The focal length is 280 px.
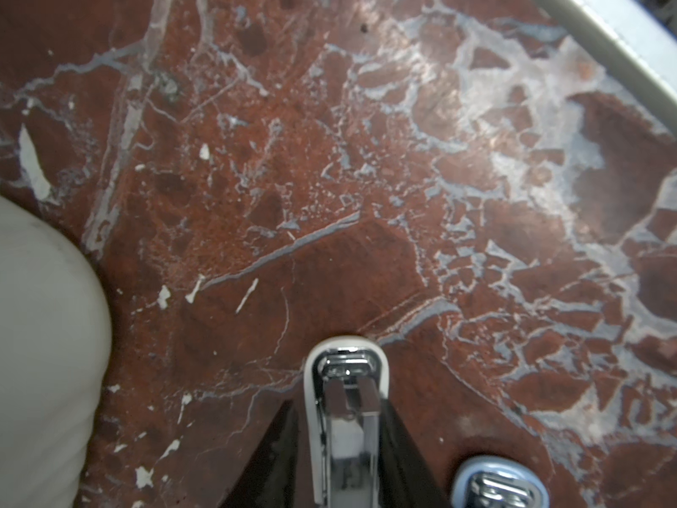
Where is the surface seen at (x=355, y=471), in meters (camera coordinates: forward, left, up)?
(0.084, -0.005, -0.059)

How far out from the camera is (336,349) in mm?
98

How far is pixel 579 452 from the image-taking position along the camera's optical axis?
93mm

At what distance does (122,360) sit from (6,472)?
0.137ft

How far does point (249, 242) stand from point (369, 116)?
0.188 ft

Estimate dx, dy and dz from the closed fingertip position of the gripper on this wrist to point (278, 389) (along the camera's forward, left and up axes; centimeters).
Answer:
(1.5, 2.2, 0.2)

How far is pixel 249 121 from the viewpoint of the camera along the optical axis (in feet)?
0.317

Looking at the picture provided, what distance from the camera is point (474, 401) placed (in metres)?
0.097

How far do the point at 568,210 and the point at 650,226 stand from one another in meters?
0.022

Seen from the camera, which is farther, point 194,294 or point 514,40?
point 194,294

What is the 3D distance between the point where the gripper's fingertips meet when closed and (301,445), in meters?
0.028

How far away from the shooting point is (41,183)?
11.5cm

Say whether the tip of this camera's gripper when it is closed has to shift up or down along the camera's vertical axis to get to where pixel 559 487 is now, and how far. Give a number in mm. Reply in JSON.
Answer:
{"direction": "down", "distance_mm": 23}

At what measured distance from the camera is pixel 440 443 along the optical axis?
0.331 ft

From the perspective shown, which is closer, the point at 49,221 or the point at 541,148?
the point at 541,148

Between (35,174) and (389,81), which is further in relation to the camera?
(35,174)

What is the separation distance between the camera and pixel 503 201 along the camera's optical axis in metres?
0.086

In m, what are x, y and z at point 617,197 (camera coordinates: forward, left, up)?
(0.081, -0.079, 0.015)

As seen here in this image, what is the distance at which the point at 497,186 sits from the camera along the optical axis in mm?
86

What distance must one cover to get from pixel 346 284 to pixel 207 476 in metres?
0.101

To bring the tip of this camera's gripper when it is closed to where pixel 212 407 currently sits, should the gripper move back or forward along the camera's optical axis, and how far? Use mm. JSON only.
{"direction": "forward", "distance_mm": 22}

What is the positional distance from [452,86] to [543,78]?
0.024 metres

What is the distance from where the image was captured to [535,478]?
0.093 m

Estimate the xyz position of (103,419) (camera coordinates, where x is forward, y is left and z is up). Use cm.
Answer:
(12.7, 10.6, -6.9)

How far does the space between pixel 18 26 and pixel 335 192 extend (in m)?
0.136
